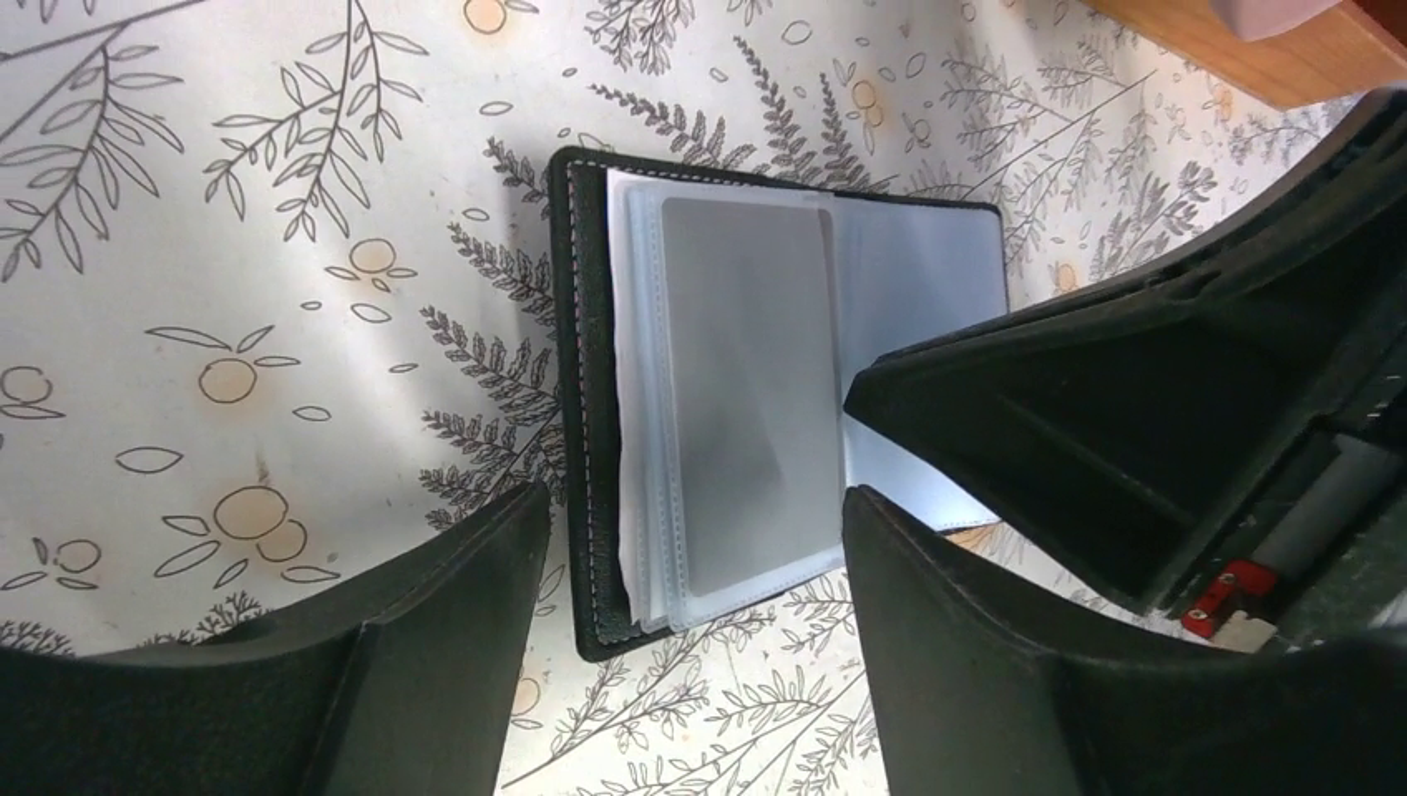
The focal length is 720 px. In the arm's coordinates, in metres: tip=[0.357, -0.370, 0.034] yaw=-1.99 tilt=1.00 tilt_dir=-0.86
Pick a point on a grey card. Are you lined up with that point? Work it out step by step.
Grey card: at (747, 398)
Spot straight below the gripper: (690, 493)
Offset right in the picture ≈ 0.017 m
Offset up in the picture ≈ 0.021 m
Picture right, in the arm's axes = (cos(yaw), sin(yaw)) = (cos(-1.99), sin(-1.99)) = (-0.407, -0.913)
Picture up, in the arm's axes = (-sin(yaw), cos(yaw)) = (0.913, -0.407)
Move = offset right × picture right + offset up × picture up = 0.017 × (-0.407, -0.913) + 0.021 × (0.913, -0.407) = (0.012, -0.024) m
Target = tip + move = (0.357, -0.370) + (0.012, -0.024) = (0.369, -0.394) m
Distance to move = √(0.012² + (-0.024)²) = 0.027 m
Lined up (within 0.02 m)? 0.027 ≥ 0.02, so no
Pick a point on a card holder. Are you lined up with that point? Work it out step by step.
Card holder: at (581, 382)
Spot straight below the gripper: (690, 493)
Offset right in the picture ≈ -0.024 m
Offset up in the picture ≈ 0.023 m
Picture right, in the arm's axes = (cos(yaw), sin(yaw)) = (cos(-1.99), sin(-1.99)) = (-0.407, -0.913)
Picture up, in the arm's axes = (-sin(yaw), cos(yaw)) = (0.913, -0.407)
Move = offset right × picture right + offset up × picture up = -0.024 × (-0.407, -0.913) + 0.023 × (0.913, -0.407) = (0.031, 0.013) m
Target = tip + move = (0.357, -0.370) + (0.031, 0.013) = (0.388, -0.357) m
Distance to move = √(0.031² + 0.013²) = 0.034 m
Lined up (within 0.02 m)? 0.034 ≥ 0.02, so no
